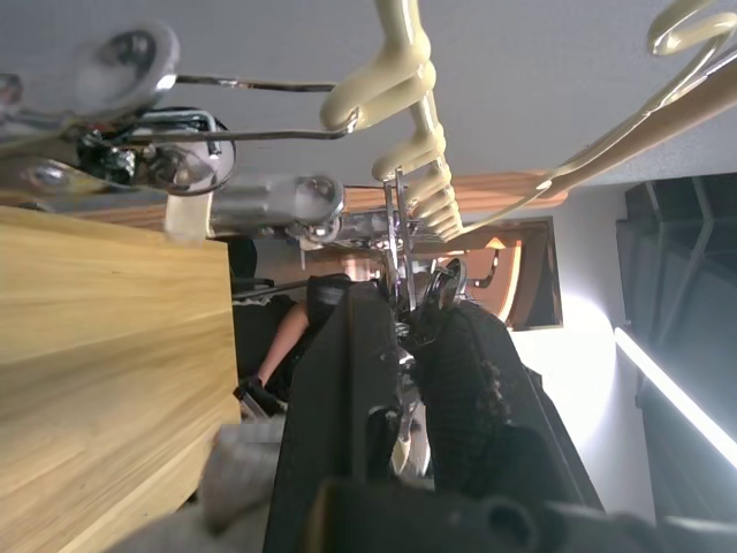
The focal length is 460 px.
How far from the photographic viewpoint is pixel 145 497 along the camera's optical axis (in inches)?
15.07

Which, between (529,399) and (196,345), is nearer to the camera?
(529,399)

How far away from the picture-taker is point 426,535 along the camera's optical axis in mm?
48

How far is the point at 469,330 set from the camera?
77 millimetres

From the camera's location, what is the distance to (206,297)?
549 millimetres

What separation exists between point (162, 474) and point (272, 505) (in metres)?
0.414

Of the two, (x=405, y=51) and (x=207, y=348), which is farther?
(x=207, y=348)

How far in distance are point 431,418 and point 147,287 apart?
1.445ft

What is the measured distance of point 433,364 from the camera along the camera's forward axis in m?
0.082

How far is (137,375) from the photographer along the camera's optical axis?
0.409 meters

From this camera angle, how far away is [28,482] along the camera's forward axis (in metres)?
0.291

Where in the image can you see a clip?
(405, 278)

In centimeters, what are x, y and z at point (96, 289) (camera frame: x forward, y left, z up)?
(38.5, 23.4, -1.0)

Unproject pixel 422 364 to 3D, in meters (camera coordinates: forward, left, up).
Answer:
(0.085, -0.010, -0.016)

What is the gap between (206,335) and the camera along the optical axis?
52.9 cm

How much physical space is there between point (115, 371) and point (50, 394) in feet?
0.212

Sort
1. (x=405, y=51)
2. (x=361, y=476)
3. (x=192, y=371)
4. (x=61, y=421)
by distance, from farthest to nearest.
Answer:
(x=192, y=371), (x=61, y=421), (x=405, y=51), (x=361, y=476)

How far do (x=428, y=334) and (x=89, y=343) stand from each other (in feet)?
1.211
